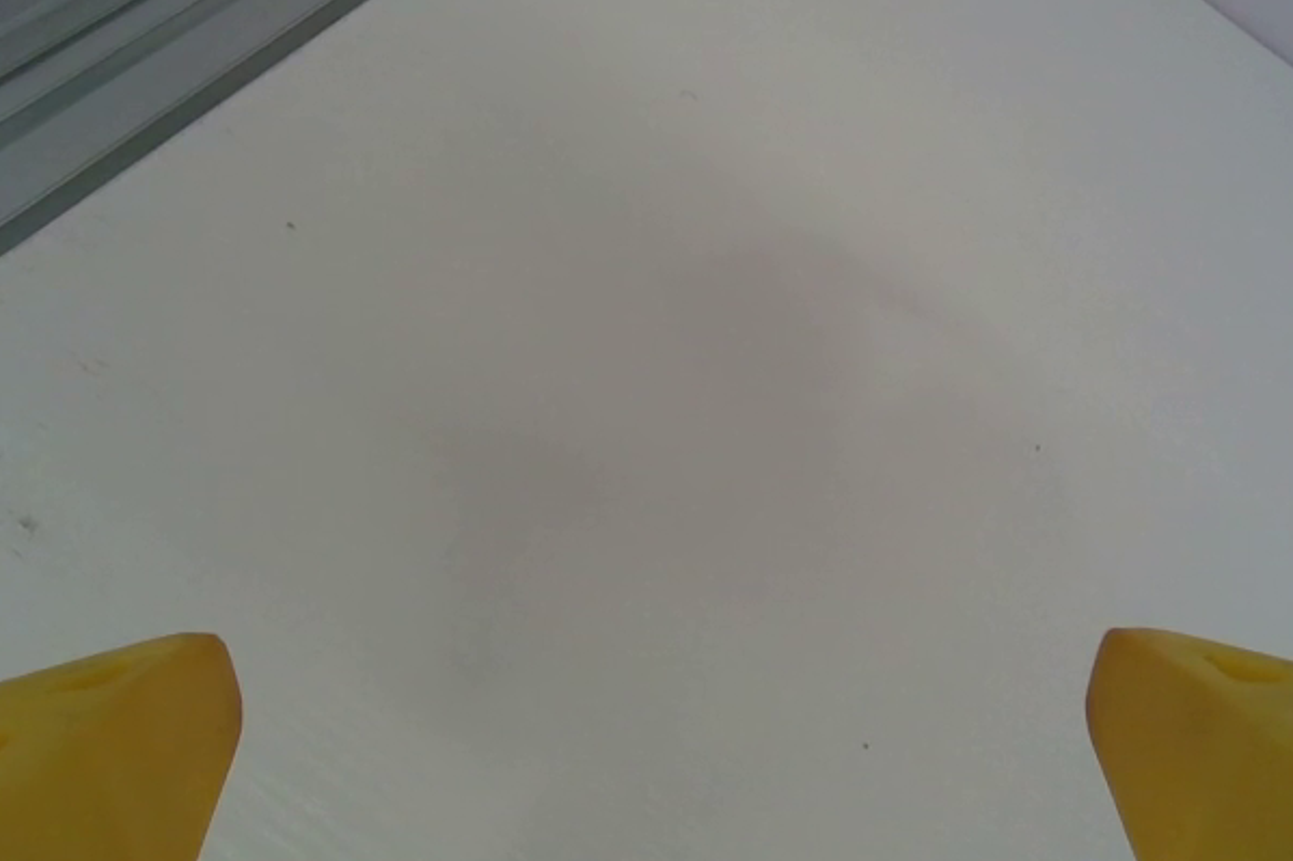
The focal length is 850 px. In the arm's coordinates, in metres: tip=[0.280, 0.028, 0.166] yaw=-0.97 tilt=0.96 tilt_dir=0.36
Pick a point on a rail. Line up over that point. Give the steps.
Rail: pixel (193, 35)
Spot straight below the gripper: (493, 733)
Offset right in the picture ~ -0.122 m
Offset up in the picture ~ 0.215 m
Picture right, in the arm's axes = (cos(yaw), sin(yaw)) = (cos(-0.97), sin(-0.97)) = (0.565, -0.825)
Picture up, in the arm's axes = (-sin(yaw), cos(yaw)) = (0.825, 0.565)
Move = offset right * picture right + offset up * picture up = -0.122 * (0.565, -0.825) + 0.215 * (0.825, 0.565) = (0.108, 0.222) m
New position = tip + move = (0.280, 0.028) + (0.108, 0.222) = (0.388, 0.250) m
Distance to move = sqrt(0.108**2 + 0.222**2) = 0.247 m
Lined up before moving (within 0.02 m)? 0.247 >= 0.02, so no
